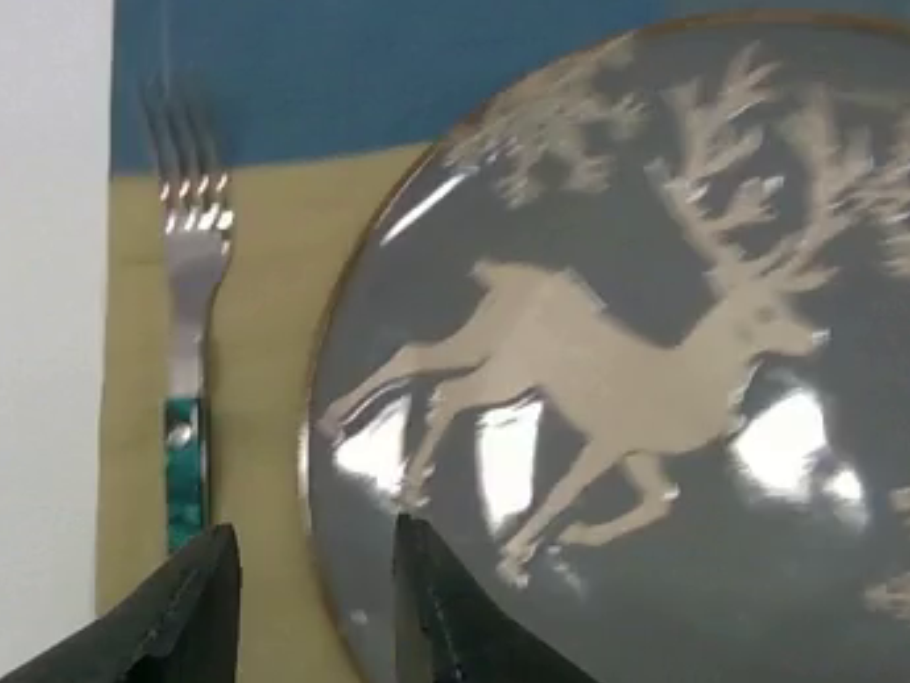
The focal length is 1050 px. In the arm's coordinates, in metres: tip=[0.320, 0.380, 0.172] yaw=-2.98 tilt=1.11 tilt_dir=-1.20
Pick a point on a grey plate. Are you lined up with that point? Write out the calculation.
Grey plate: pixel (742, 386)
Where the gripper would land if it went straight down: (535, 579)
Error right in the image ≈ 0.054 m
Error up in the image ≈ 0.046 m
Image right, in the arm's axes = (cos(yaw), sin(yaw)) = (cos(-2.98), sin(-2.98)) = (-0.987, -0.161)
Image up, in the arm's axes = (-sin(yaw), cos(yaw)) = (0.161, -0.987)
Move = error right × image right + error up × image up = 0.054 × (-0.987, -0.161) + 0.046 × (0.161, -0.987) = (-0.046, -0.054) m
New position = tip + move = (0.320, 0.380) + (-0.046, -0.054) = (0.274, 0.326) m
Length of the move = √((-0.046)² + (-0.054)²) = 0.071 m
Lined up (within 0.02 m)? 0.071 ≥ 0.02, so no
